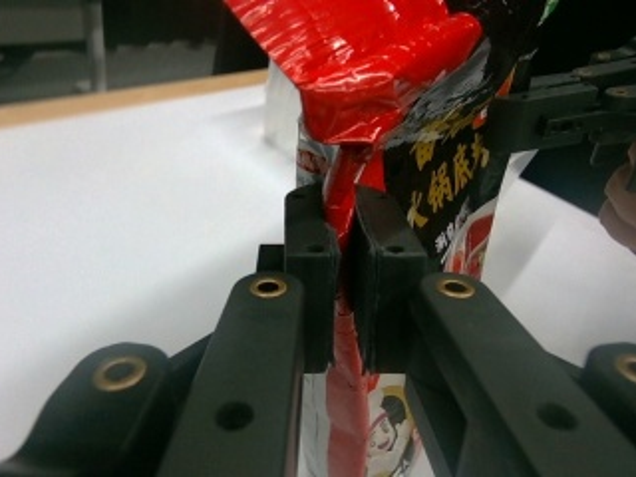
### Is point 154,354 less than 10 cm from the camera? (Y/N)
Y

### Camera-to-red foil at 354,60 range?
8.9 cm

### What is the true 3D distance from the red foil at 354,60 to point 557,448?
7.5 cm

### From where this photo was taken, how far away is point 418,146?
13.0 cm

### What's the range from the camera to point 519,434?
4.8 cm

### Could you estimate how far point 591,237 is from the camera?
44.7 cm

